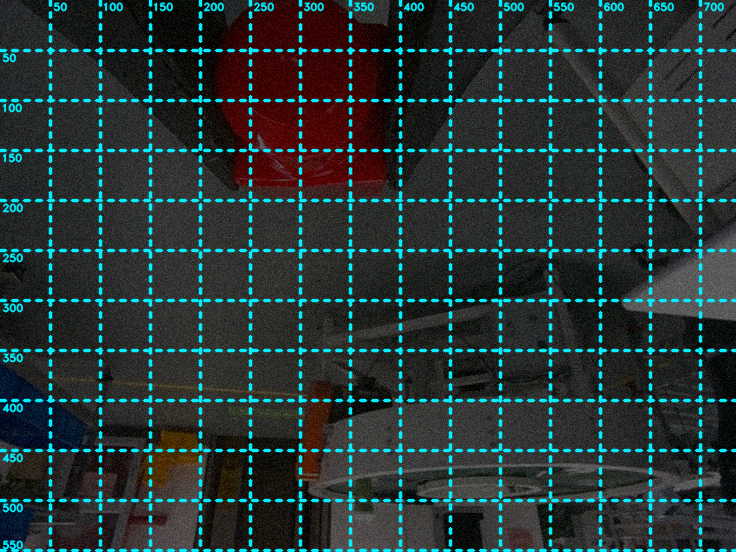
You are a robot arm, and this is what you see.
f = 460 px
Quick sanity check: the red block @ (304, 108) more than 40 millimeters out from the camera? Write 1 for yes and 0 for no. 1
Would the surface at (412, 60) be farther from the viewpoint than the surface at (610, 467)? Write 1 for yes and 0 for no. 0
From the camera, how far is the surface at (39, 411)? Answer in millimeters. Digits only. 2361
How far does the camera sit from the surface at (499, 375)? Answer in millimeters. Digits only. 1863
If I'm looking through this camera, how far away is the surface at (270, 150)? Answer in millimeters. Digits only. 76
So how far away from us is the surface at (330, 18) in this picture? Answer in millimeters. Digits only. 70
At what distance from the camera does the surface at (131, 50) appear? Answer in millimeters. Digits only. 65
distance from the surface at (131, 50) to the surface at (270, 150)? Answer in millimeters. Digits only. 24
